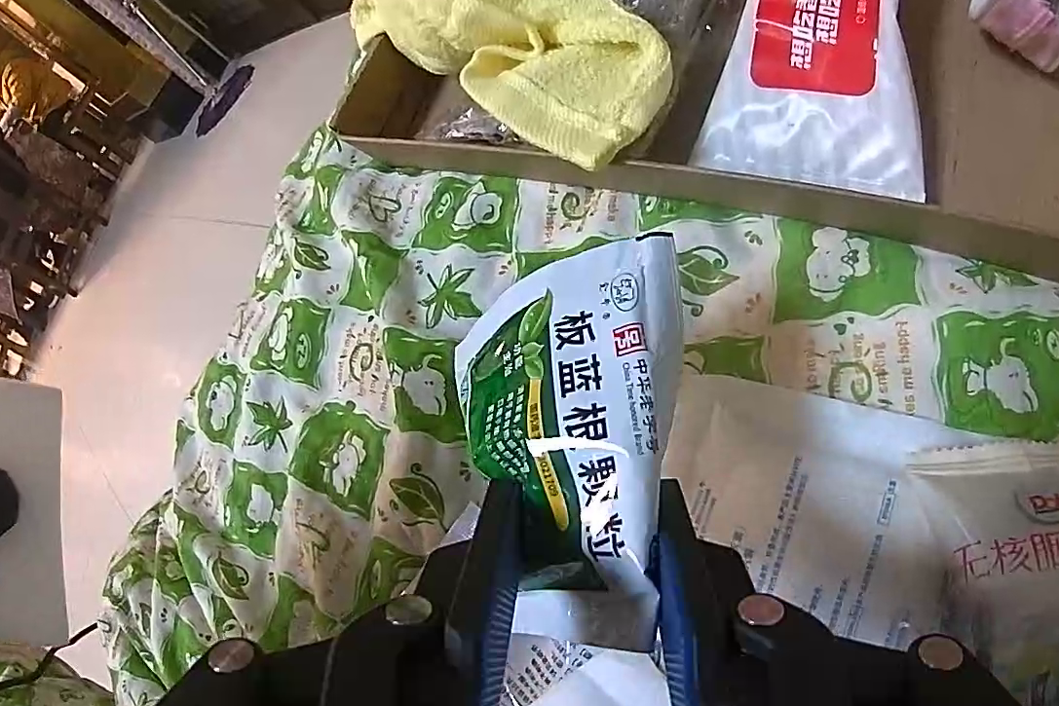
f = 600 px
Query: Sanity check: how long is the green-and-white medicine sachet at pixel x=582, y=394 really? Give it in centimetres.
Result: 7.9 centimetres
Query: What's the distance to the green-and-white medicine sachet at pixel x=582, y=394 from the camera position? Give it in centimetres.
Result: 11.2 centimetres
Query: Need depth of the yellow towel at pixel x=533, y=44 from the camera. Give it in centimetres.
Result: 18.2 centimetres
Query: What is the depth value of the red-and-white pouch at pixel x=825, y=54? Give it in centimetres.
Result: 15.4 centimetres
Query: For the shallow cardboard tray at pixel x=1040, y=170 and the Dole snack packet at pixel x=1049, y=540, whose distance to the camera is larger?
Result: the shallow cardboard tray
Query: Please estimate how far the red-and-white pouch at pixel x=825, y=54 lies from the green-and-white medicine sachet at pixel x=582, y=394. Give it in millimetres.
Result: 125 millimetres
